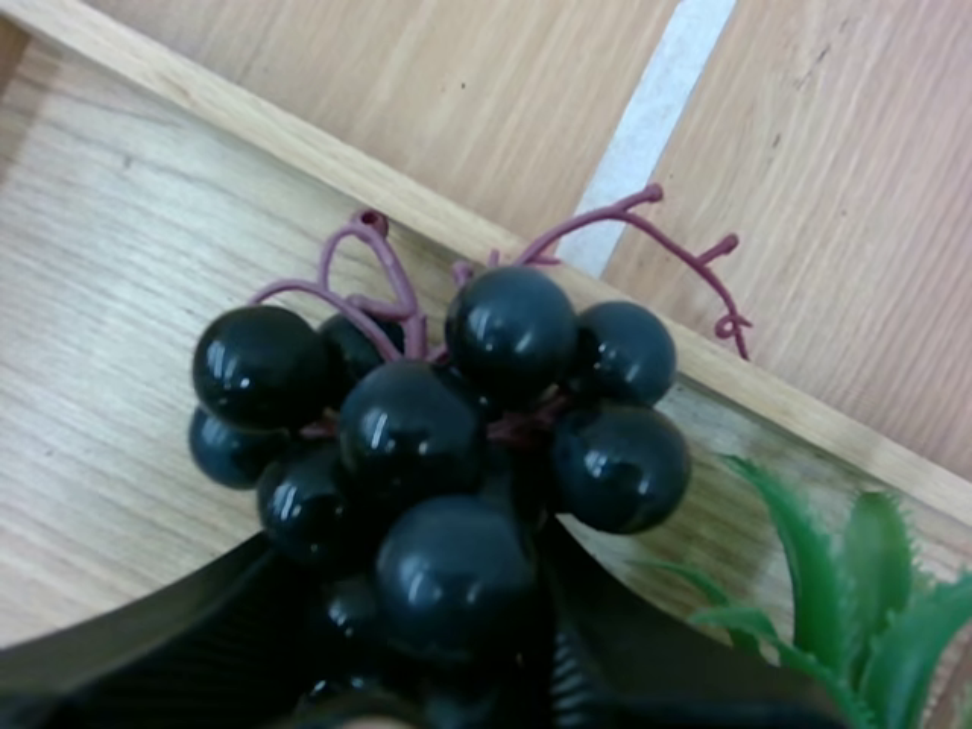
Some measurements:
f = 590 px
Q: Tell me if the grape at (x=439, y=439) is wider than 4.1 cm. Format: JSON
A: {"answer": false}
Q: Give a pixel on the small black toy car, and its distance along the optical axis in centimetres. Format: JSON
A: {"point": null, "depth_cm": null}
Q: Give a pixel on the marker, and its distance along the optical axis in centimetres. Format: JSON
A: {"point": null, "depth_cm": null}
